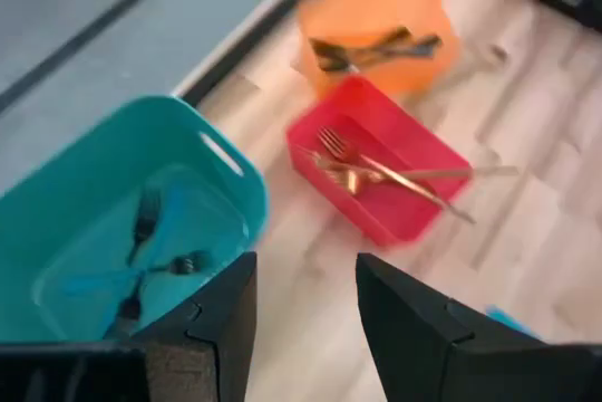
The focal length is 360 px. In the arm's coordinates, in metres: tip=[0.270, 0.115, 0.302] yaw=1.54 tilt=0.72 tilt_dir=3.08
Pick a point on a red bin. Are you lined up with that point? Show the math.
Red bin: pixel (378, 168)
Going straight down, the gripper lands at: (278, 324)
Error right in the image ≈ 0.117 m
Error up in the image ≈ 0.172 m
Image right, in the arm's axes = (cos(yaw), sin(yaw)) = (cos(1.54), sin(1.54)) = (0.031, 1.000)
Image up, in the arm's axes = (-sin(yaw), cos(yaw)) = (-1.000, 0.031)
Move = error right × image right + error up × image up = 0.117 × (0.031, 1.000) + 0.172 × (-1.000, 0.031) = (-0.168, 0.122) m
Target = tip + move = (0.270, 0.115) + (-0.168, 0.122) = (0.102, 0.237) m
Distance to move = √((-0.168)² + 0.122²) = 0.208 m
Lined up (within 0.02 m)? 0.208 ≥ 0.02, so no
